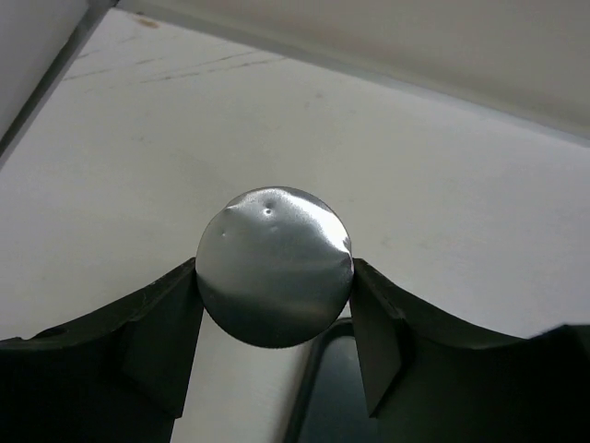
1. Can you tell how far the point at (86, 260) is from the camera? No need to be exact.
Roughly 0.36 meters
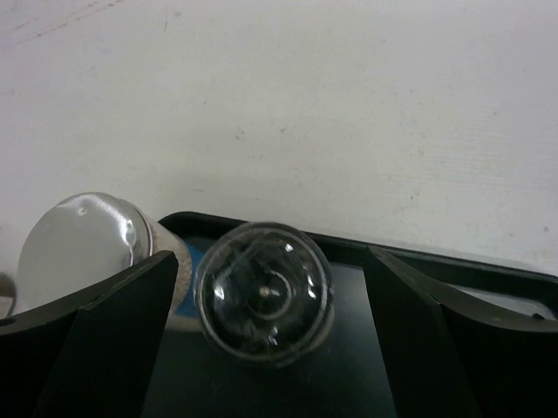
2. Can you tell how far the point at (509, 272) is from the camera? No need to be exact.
Roughly 0.24 meters
